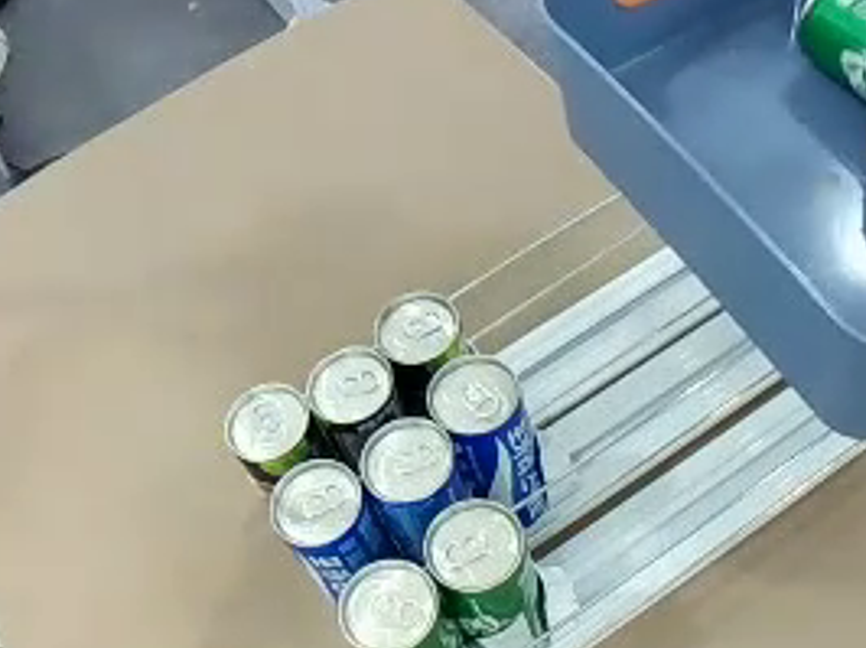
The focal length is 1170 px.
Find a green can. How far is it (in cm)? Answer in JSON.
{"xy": [476, 555], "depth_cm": 59.2}
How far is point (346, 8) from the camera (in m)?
1.04
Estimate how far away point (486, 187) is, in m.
0.91
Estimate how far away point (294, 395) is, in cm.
67.3
